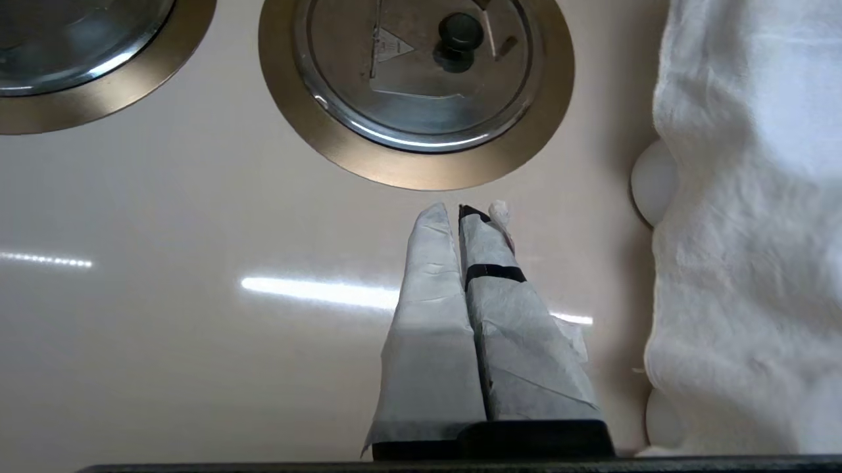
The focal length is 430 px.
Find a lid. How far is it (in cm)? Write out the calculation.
Position in the image: (425, 84)
Opposite edges: (302, 76), (539, 76)
Apparent size = 539 − 302 = 237 px
Real size ≈ 23.6 cm
Depth = focal length × real size ÷ apparent size = 430 × 23.6 ÷ 237 = 42.8 cm
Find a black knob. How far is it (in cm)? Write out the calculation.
Position in the image: (460, 28)
Opposite edges: (441, 39), (478, 46)
Apparent size = √((478 − 441)² + (46 − 39)²) = 38 px
Real size ≈ 3.6 cm
Depth = focal length × real size ÷ apparent size = 430 × 3.6 ÷ 38 = 40.7 cm
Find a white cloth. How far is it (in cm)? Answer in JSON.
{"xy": [744, 349], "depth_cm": 27.9}
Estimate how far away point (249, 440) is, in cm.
31.2
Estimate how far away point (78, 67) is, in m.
0.37
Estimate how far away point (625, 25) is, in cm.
49.2
